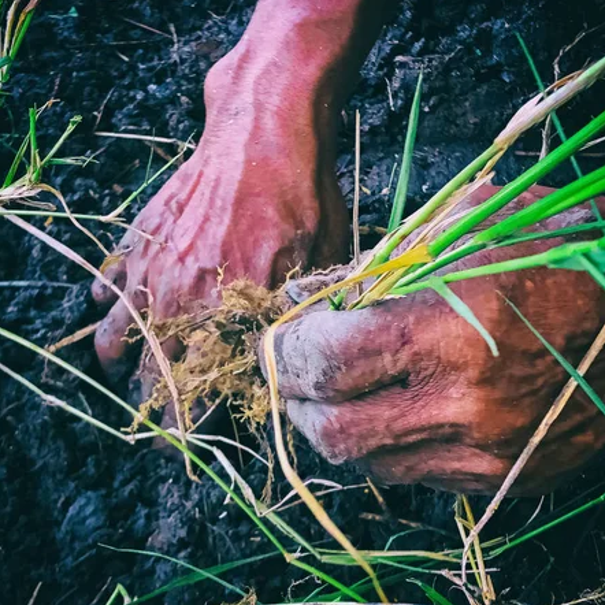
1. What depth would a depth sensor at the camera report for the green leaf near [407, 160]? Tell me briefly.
Approximately 253 mm.
